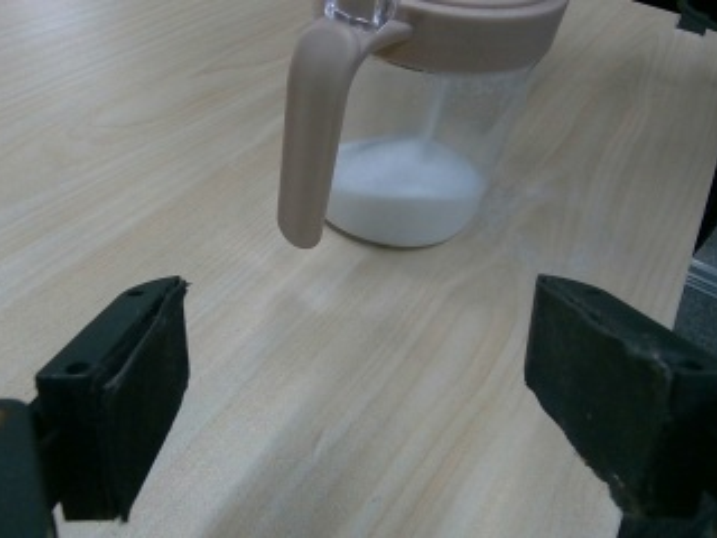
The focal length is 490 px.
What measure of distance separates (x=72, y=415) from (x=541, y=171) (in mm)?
240

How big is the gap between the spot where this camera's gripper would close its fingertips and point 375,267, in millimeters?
79

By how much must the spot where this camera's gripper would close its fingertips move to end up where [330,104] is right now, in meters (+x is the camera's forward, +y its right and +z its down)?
(0.013, -0.008, -0.051)

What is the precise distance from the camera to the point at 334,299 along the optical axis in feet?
0.59

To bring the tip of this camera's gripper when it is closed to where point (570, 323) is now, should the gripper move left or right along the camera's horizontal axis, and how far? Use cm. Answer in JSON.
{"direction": "right", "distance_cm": 3.6}

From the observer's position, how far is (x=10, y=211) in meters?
0.18

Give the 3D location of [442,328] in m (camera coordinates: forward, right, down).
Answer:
(0.179, 0.030, 0.021)

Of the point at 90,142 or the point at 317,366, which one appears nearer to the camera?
the point at 317,366

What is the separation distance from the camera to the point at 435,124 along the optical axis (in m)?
0.16

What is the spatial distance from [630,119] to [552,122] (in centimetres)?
5.2

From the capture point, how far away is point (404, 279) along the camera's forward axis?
7.55 inches

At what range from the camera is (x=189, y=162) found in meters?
0.22

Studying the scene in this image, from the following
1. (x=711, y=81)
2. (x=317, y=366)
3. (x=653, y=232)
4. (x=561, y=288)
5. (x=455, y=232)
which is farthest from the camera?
(x=711, y=81)

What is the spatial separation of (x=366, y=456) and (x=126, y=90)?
0.732 feet

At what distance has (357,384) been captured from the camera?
15.8 centimetres

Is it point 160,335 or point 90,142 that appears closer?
point 160,335

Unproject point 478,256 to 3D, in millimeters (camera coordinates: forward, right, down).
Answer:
(205, 49, -5)

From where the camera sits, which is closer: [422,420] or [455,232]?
[422,420]

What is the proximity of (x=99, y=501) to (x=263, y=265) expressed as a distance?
0.410 ft

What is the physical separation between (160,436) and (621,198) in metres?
0.24

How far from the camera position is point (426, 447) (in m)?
0.15

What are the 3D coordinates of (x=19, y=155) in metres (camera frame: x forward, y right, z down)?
(0.205, -0.152, -0.051)

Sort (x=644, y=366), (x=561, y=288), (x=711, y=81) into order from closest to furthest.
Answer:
(x=644, y=366) < (x=561, y=288) < (x=711, y=81)

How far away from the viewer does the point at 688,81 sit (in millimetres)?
343

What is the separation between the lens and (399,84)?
5.79 inches

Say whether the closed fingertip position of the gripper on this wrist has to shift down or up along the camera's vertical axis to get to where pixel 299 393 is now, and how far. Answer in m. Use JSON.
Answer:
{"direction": "down", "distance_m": 0.032}
